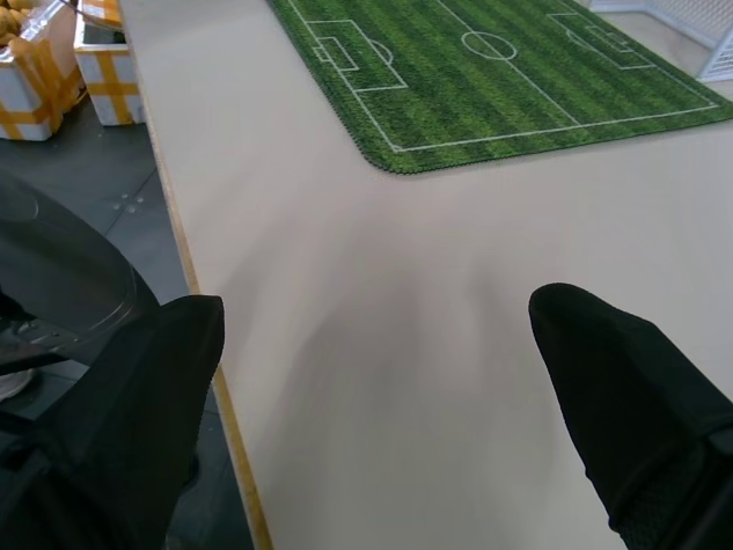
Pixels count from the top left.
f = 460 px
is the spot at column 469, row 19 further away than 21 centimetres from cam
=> yes
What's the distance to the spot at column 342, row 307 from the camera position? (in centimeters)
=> about 15.0 centimetres
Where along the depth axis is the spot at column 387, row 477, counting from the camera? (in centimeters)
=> about 11.7 centimetres
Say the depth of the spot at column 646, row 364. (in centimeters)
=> about 6.8 centimetres
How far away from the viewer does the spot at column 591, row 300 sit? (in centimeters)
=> about 8.8 centimetres
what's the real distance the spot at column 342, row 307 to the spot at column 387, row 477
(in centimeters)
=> about 5.5 centimetres
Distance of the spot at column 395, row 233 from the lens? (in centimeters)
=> about 17.4 centimetres
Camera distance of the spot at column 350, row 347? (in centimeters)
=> about 14.1 centimetres
